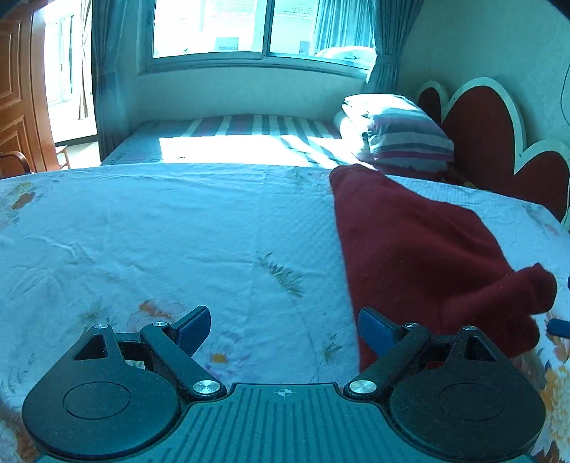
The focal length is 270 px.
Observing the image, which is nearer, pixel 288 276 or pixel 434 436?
pixel 434 436

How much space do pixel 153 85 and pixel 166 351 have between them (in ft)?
6.522

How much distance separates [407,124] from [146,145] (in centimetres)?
134.3

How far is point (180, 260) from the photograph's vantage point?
270 mm

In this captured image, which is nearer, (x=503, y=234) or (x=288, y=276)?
(x=288, y=276)

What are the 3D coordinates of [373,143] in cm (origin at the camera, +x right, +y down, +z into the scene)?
(43.1, -49.4, 118.6)

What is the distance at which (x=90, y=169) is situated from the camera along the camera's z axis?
16.66 inches

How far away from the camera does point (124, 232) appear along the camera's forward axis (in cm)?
29.5

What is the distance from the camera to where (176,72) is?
1.434 metres

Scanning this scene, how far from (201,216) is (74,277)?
0.181m

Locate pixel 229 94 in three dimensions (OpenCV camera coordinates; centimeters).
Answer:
(-38.2, -102.8, 159.9)

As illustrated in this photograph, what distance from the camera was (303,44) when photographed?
1530 mm

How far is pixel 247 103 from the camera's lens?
165.9cm

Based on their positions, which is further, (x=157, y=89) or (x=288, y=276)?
(x=157, y=89)

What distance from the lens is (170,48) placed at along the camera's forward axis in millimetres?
1435

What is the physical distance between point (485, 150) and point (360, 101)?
0.787 meters

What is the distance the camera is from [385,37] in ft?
4.276

